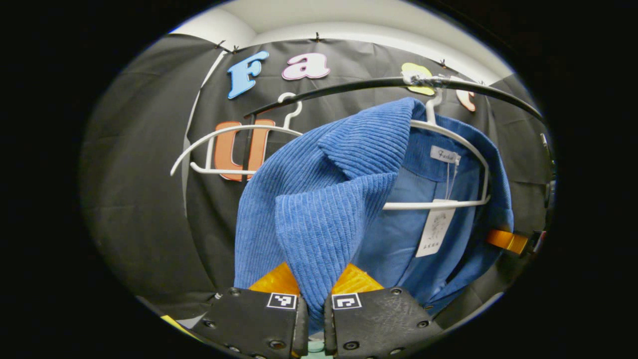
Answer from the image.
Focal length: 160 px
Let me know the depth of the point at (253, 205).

Approximately 13.0 cm.

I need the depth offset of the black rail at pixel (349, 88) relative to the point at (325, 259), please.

Approximately 10.5 cm.

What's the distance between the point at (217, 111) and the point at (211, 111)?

Approximately 4.5 cm.

